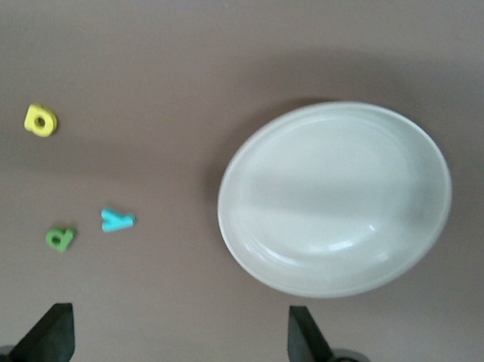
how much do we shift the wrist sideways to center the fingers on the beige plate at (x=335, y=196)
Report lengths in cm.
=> About 13.0 centimeters right.
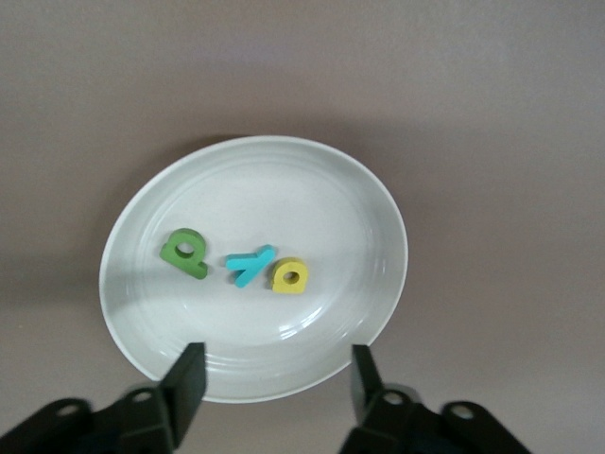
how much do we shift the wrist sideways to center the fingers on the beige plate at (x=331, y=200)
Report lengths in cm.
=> About 2.9 centimeters right.
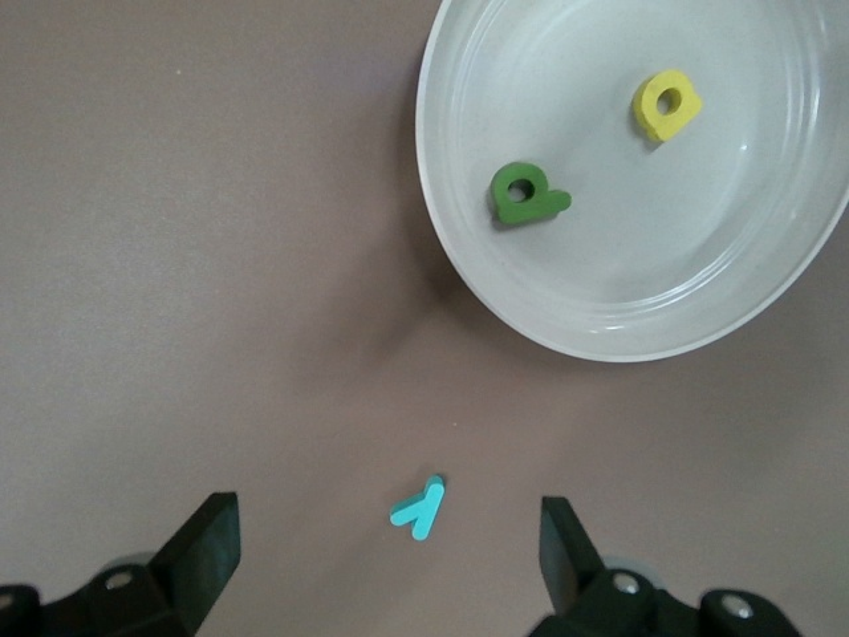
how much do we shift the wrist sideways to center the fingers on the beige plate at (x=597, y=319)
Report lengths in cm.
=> About 9.1 centimeters right.
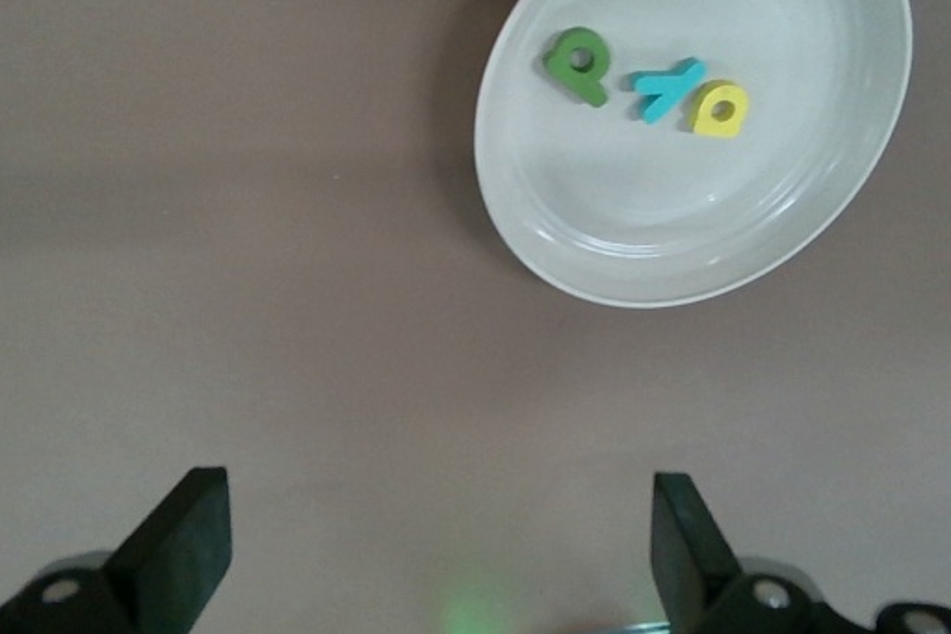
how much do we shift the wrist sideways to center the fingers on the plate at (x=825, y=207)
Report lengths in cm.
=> About 17.6 centimeters right.
